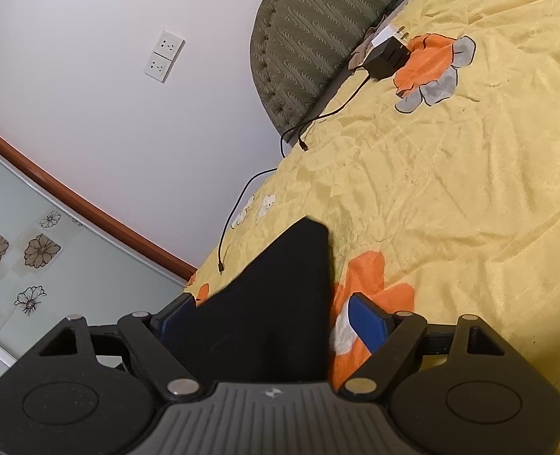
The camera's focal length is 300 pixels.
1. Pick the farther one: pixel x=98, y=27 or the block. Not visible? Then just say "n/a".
Farther: pixel x=98, y=27
